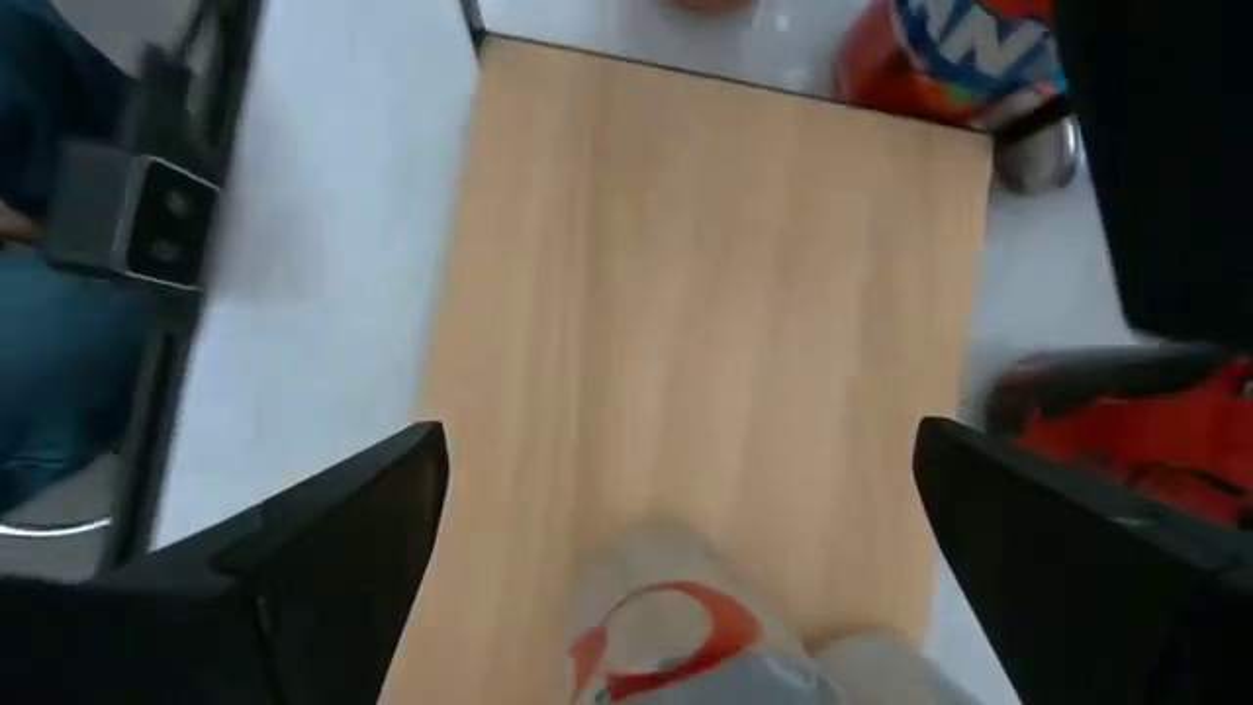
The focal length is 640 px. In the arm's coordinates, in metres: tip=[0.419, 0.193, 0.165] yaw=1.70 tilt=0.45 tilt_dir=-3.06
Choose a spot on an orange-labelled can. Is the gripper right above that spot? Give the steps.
Orange-labelled can: at (960, 49)
Going straight down, the gripper lands at: (646, 433)
Gap right in the picture ~ 0.099 m
Gap up in the picture ~ 0.123 m
Picture right, in the arm's axes = (cos(yaw), sin(yaw)) = (cos(1.70), sin(1.70)) = (-0.129, 0.992)
Picture up, in the arm's axes = (-sin(yaw), cos(yaw)) = (-0.992, -0.129)
Move = gap right * picture right + gap up * picture up = 0.099 * (-0.129, 0.992) + 0.123 * (-0.992, -0.129) = (-0.135, 0.082) m
New position = tip + move = (0.419, 0.193) + (-0.135, 0.082) = (0.284, 0.275) m
Distance to move = sqrt((-0.135)**2 + 0.082**2) = 0.158 m
Lined up (within 0.02 m)? 0.158 >= 0.02, so no
